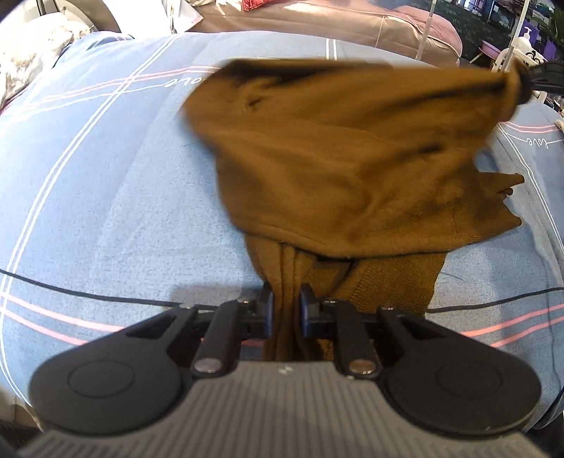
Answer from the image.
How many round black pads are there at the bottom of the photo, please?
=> Two round pads.
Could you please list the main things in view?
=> A brown cloth, a blue striped sheet, a dark cable, a black gripper and some blurred or partly seen items in the background are in view.
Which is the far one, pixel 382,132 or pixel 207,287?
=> pixel 382,132
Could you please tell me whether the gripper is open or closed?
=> It looks closed on some fabric.
